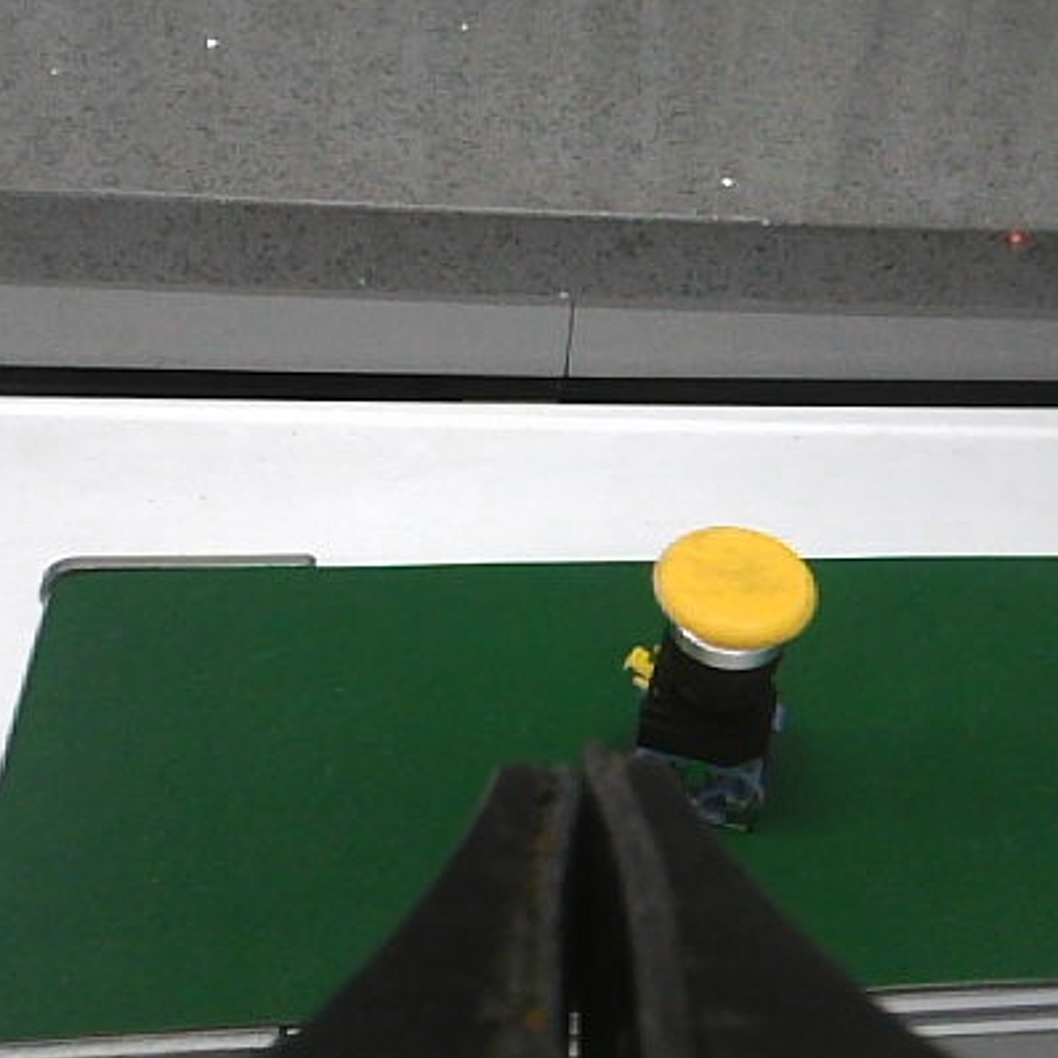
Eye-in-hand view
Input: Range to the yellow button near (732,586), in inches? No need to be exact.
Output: 12 inches
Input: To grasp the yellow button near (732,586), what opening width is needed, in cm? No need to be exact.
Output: 4 centimetres
